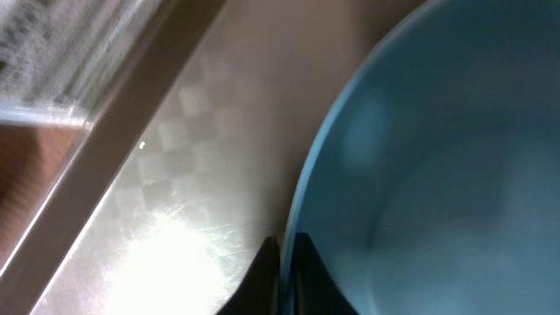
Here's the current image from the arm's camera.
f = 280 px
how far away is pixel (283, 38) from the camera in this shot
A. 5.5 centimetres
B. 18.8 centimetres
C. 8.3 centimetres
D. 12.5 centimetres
D
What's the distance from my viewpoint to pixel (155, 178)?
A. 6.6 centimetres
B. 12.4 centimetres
B
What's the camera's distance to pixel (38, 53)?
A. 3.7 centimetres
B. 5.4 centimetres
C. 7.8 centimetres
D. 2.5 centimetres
C
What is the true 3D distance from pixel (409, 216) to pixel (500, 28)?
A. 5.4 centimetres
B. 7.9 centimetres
B
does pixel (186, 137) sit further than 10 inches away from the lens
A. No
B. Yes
A
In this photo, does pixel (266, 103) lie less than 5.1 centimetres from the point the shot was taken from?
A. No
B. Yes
A
